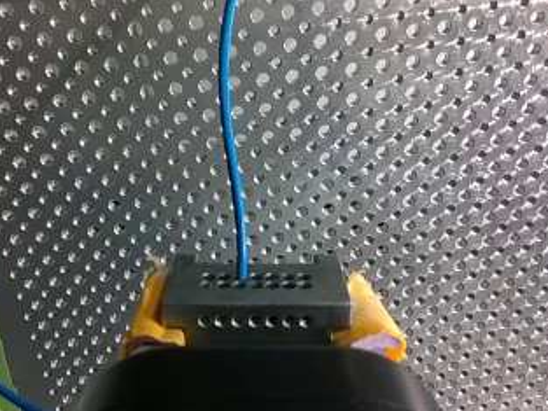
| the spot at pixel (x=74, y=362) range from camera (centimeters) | 44.5 |
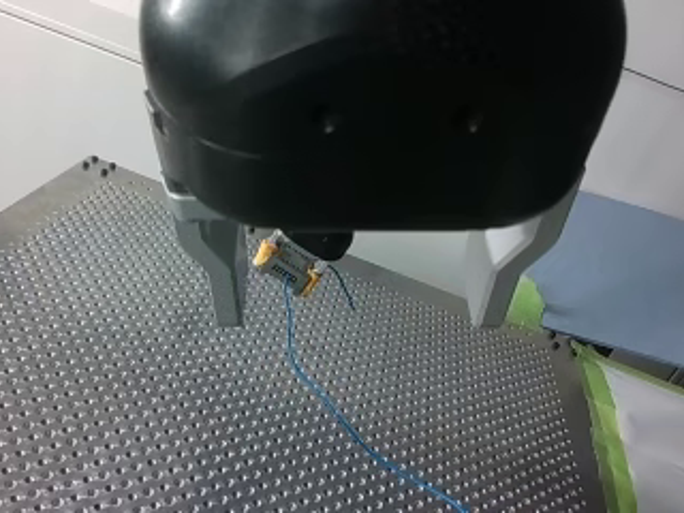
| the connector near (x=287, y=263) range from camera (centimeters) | 62.2 |
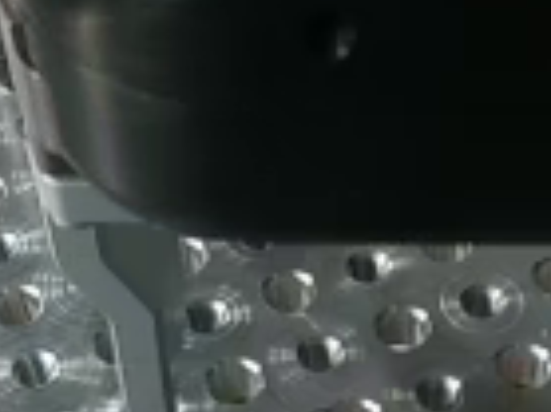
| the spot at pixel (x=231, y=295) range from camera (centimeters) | 19.7 |
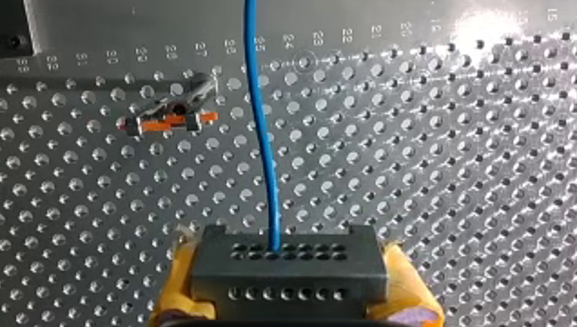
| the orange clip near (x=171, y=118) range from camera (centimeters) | 22.5 |
